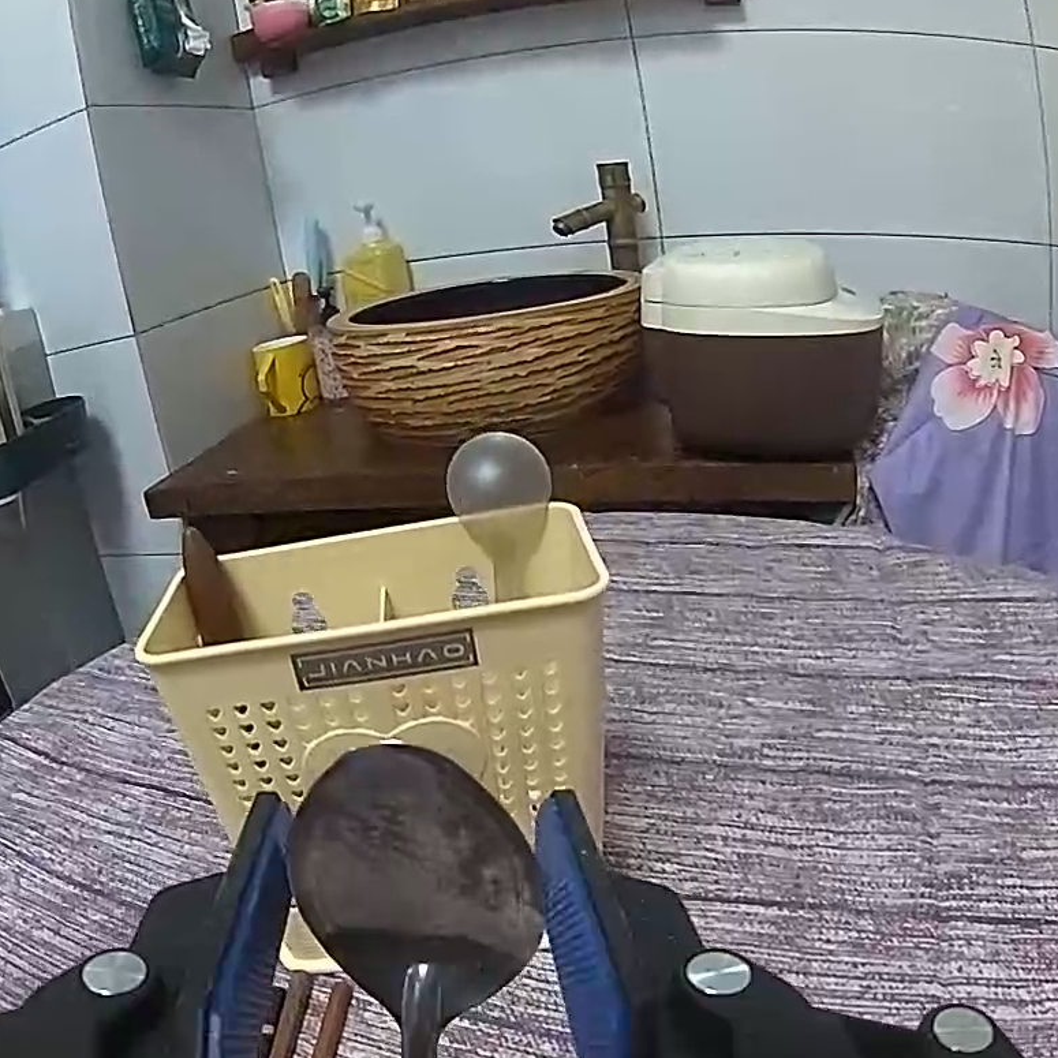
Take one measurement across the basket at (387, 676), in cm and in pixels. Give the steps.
Physical span ≈ 13.4 cm
Opposite edges: (152, 674), (602, 670)
Span in pixels = sqrt((602 - 152)^2 + (674 - 670)^2) = 450 px
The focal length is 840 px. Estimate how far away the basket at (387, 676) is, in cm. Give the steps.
Distance from the camera = focal length * physical span / span in pixels = 840 * 13.4 / 450 = 25.0 cm
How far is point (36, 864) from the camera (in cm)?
38.9
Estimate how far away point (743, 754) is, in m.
0.378
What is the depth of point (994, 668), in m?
0.379
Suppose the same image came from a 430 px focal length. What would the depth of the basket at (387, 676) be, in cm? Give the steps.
Distance from the camera = focal length * physical span / span in pixels = 430 * 13.4 / 450 = 12.8 cm
